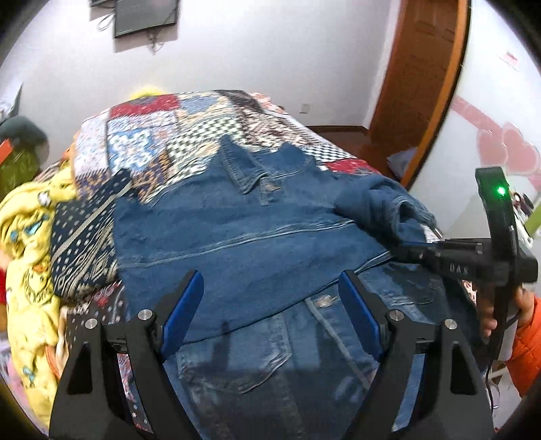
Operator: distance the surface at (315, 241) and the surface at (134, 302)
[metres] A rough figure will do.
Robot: 0.24 m
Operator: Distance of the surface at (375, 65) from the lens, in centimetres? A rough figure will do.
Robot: 147 cm
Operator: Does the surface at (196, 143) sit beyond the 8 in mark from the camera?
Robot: yep
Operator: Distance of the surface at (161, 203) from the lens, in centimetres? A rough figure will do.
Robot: 28 cm
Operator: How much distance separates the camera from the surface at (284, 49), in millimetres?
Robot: 1135 mm
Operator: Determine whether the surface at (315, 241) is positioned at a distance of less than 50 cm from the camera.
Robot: yep
